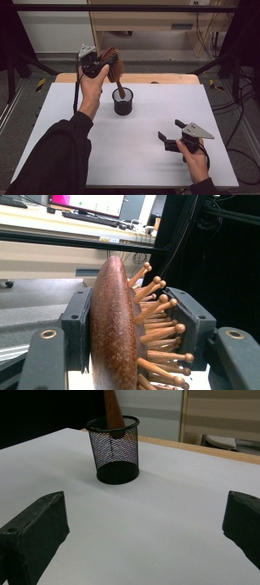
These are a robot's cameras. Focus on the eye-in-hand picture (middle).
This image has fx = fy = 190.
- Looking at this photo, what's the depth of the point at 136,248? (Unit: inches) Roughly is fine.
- 48 in.
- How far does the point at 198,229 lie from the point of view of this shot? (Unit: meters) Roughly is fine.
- 1.34 m.
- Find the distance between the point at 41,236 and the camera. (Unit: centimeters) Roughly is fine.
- 84 cm.
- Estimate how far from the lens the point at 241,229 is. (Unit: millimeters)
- 1195 mm.
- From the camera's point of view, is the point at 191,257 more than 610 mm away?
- Yes.
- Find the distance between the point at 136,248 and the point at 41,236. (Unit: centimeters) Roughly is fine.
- 58 cm.
